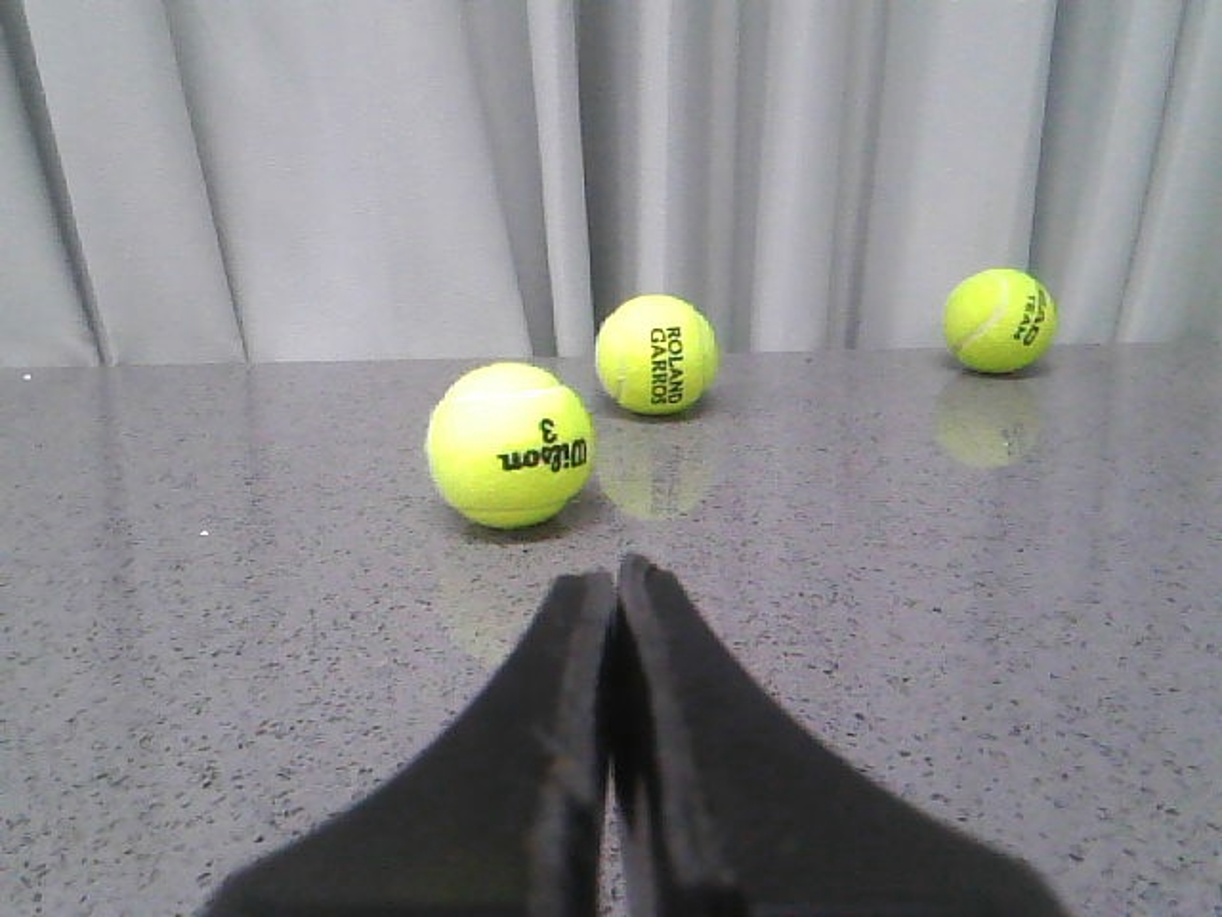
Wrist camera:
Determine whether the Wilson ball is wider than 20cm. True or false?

False

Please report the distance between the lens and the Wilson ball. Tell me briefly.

The depth is 36.2cm.

